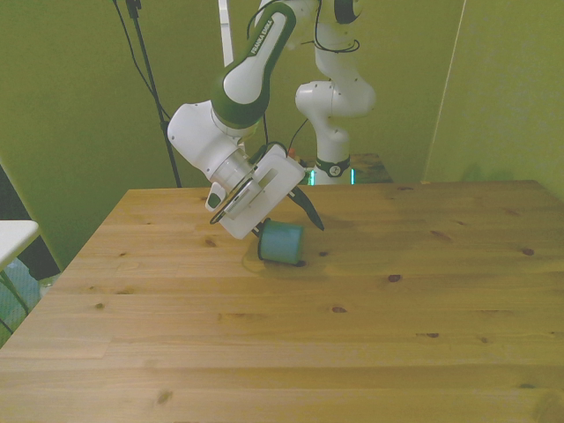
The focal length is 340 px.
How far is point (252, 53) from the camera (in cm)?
58.2
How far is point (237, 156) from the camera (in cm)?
63.6
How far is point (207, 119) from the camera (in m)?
0.643
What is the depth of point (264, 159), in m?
0.628
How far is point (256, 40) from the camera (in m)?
0.590
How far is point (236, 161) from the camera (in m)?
0.631
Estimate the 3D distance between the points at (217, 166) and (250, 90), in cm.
15.0
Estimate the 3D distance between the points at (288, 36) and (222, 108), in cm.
20.1
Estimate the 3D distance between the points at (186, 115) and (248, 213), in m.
0.214
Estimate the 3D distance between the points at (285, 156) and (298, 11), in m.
0.290
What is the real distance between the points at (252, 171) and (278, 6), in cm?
29.9
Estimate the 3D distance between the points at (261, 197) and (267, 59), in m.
0.244
